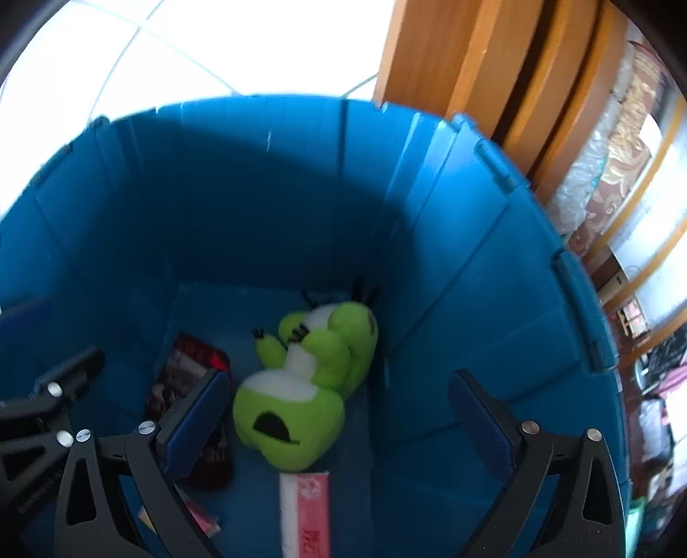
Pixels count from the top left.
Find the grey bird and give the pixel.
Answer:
I can't spot any grey bird.
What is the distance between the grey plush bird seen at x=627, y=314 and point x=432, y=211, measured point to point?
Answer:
No grey plush bird in view, so I can't say.
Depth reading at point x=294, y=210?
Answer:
The camera is 11.8 in from point x=294, y=210.
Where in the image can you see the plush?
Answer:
x=309, y=386
